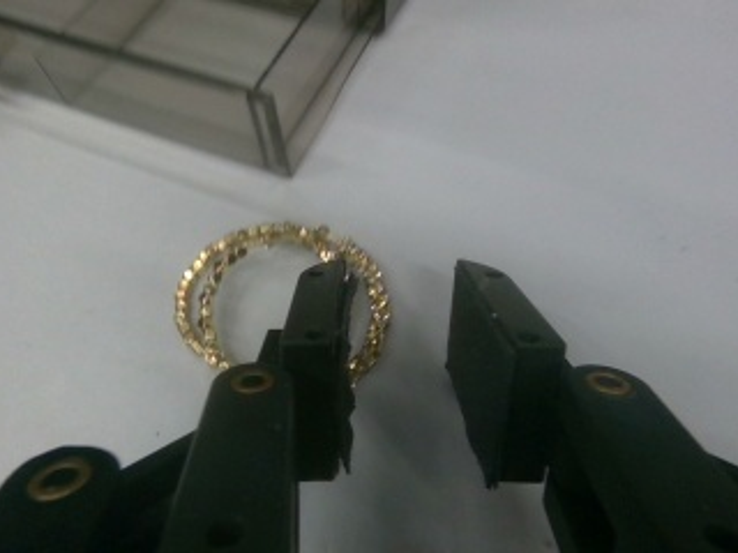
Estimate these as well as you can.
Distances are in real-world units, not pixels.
Query: how far between point 88,169 and point 628,296
A rough figure will do.
Result: I get 0.15 m.
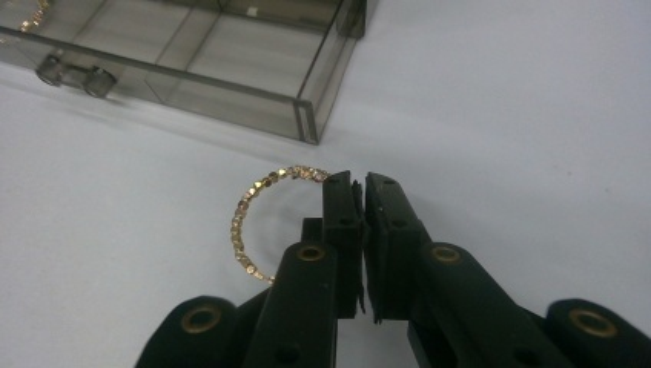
Query: how far between point 372,71 and point 361,160
A rough figure will do.
Result: I get 0.05 m.
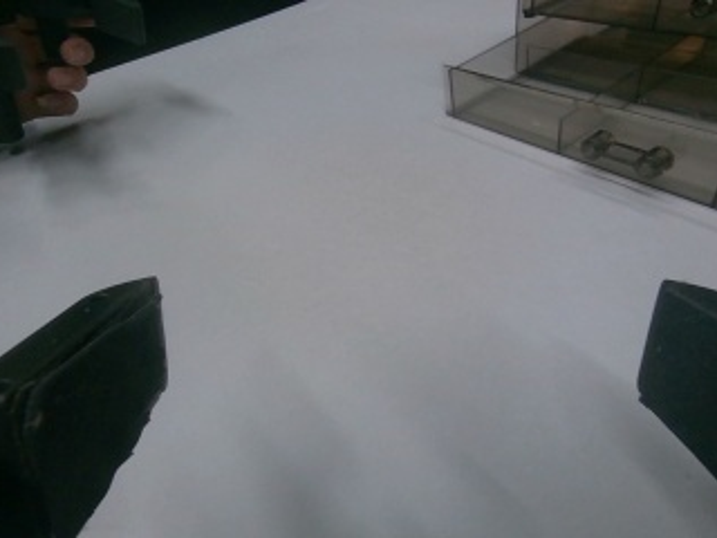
Query: how far between point 131,211 and point 691,254
A rough figure will do.
Result: I get 0.27 m.
